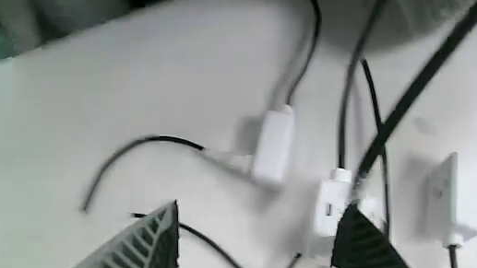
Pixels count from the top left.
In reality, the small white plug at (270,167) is 0.022 metres wide.
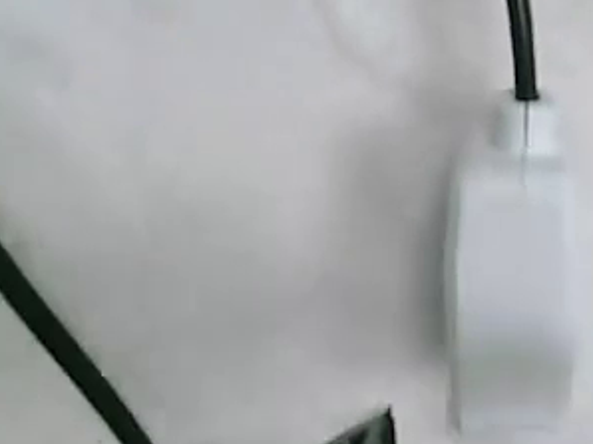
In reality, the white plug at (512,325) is 0.022 metres wide.
